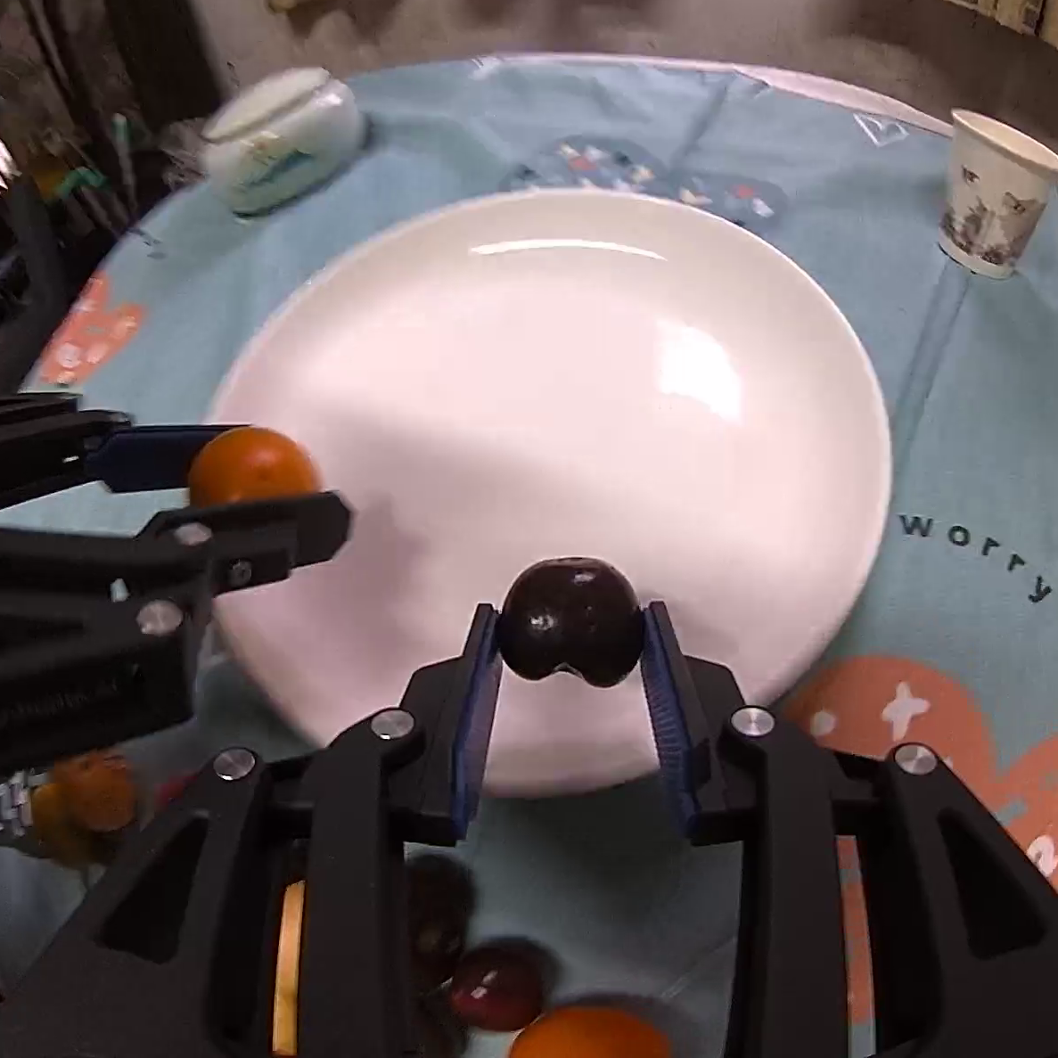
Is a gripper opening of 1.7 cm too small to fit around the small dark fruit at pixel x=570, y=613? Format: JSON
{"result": true}

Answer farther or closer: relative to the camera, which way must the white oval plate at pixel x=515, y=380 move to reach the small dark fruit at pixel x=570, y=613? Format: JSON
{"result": "closer"}

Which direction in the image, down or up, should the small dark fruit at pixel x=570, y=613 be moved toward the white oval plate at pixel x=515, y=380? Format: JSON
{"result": "up"}

